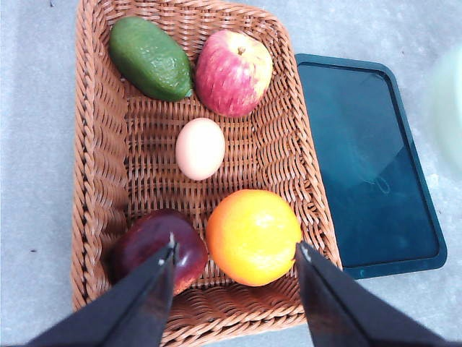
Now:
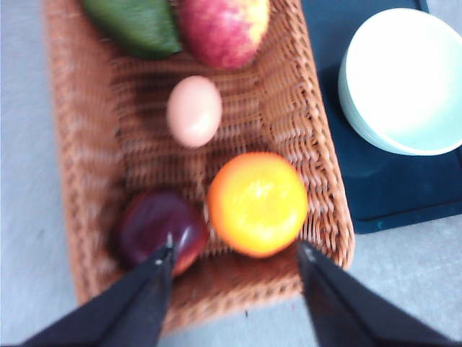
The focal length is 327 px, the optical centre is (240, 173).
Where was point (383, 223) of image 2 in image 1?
[365, 271]
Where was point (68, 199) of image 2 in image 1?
[80, 208]
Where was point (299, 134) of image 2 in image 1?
[293, 177]
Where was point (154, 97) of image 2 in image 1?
[164, 134]
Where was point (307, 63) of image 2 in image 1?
[302, 118]
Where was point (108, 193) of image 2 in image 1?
[112, 214]
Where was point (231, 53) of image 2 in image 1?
[238, 101]
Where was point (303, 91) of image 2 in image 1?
[298, 140]
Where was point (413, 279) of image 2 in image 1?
hidden
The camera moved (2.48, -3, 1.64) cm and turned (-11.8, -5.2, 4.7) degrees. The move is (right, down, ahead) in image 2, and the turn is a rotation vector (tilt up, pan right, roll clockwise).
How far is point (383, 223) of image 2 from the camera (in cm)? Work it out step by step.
Match in image 1: (365, 271)
Lens distortion: small
With the camera's turn undone = (365, 271) rotated by (11.8, 5.2, -4.7) degrees = (400, 192)
Shift in y = 192 - 223 = -31 px
Pixels from centre = 192 - 173 = 19 px
Depth = (focal length * move down - pixels from centre * move ahead) / shift = (327 * (-3) - 19 * 1.64) / (-31) = (-981 - 31.16) / (-31) = -1012.16 / (-31) = 32.7 cm
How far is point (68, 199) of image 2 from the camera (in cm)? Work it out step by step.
Match in image 1: (80, 208)
Lens distortion: small
With the camera's turn undone = (80, 208) rotated by (11.8, 5.2, -4.7) degrees = (116, 152)
Shift in x = 116 - 68 = 48 px
Pixels from centre = 116 - 240 = -124 px
Depth = (focal length * move right - pixels from centre * move ahead) / shift = (327 * 2.48 - (-124) * 1.64) / 48 = (810.96 - (-203.36)) / 48 = 1014.32 / 48 = 21.1 cm
